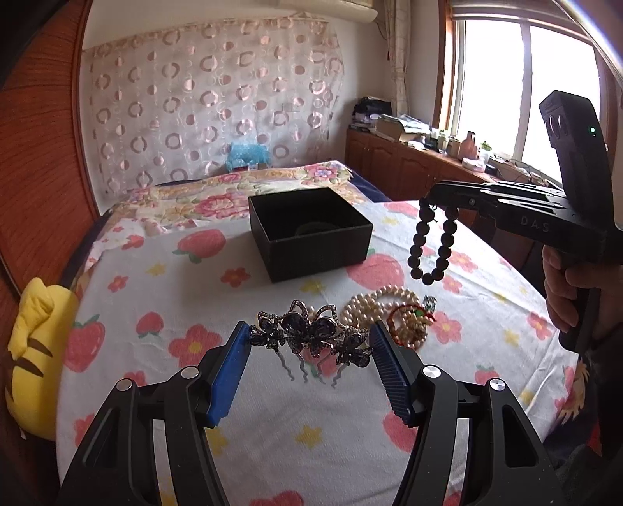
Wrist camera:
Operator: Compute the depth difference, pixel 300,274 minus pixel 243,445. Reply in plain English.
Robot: The front-to-back separation from pixel 243,445 back to pixel 300,274 is 0.146 m.
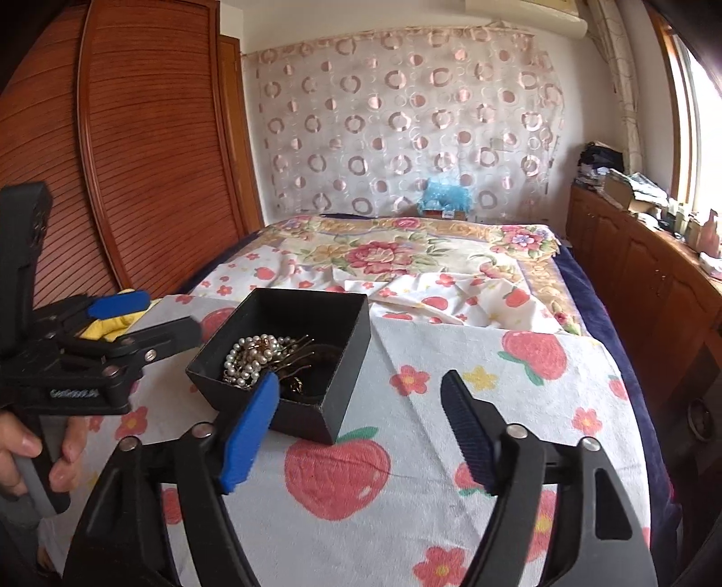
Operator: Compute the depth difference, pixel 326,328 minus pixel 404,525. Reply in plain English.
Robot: The front-to-back separation from pixel 404,525 back to pixel 326,328 is 0.142 m.
